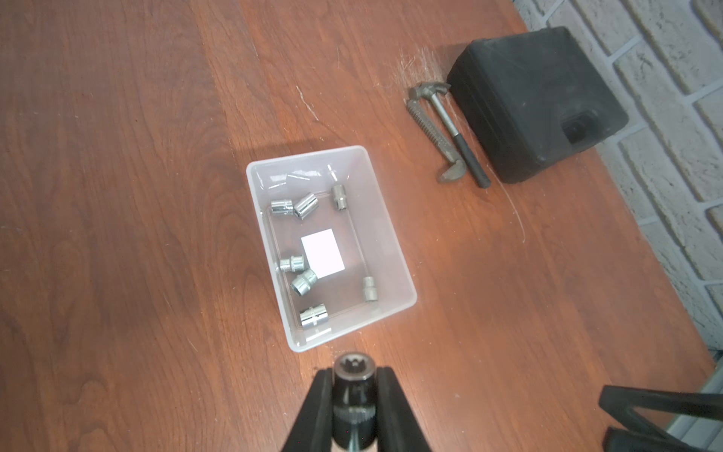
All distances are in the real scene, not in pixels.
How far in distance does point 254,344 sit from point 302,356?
0.047 m

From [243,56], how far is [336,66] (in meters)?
0.125

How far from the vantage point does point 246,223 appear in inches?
10.56

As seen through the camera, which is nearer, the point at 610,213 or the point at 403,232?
the point at 403,232

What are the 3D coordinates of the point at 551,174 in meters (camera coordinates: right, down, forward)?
(0.322, -0.087, 0.416)

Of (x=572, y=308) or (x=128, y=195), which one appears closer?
(x=128, y=195)

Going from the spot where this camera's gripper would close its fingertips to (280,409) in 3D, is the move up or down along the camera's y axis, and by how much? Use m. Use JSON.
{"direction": "down", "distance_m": 0.103}

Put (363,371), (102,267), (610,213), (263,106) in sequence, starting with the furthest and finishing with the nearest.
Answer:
(610,213) > (263,106) > (102,267) > (363,371)

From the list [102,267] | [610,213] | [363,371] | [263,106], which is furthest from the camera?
[610,213]

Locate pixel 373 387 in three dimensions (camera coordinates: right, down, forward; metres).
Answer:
(0.005, 0.045, 0.077)

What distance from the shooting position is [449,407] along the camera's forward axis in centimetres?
27.2

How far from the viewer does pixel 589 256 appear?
39.0 centimetres

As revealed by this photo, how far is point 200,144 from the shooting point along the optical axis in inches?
11.01

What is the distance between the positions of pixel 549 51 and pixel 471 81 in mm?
148

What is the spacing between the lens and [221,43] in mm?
331

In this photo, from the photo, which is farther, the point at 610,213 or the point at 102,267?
the point at 610,213

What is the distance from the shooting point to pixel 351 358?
0.281 ft

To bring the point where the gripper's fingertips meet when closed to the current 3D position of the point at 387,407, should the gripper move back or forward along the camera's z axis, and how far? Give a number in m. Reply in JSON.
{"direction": "back", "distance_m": 0.028}

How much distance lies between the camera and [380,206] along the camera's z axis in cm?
23.9

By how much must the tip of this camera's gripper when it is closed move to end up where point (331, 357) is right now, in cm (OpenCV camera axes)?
(-2.5, 6.9, 16.0)

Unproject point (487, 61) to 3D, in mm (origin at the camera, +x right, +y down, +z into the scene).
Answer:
(179, -216, 345)

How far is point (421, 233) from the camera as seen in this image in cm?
32.0

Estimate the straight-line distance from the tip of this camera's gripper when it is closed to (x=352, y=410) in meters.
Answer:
0.027

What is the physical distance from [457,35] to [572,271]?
419 mm

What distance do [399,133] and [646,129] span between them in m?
0.463

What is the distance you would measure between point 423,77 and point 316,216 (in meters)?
0.282

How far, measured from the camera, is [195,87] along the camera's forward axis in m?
0.299
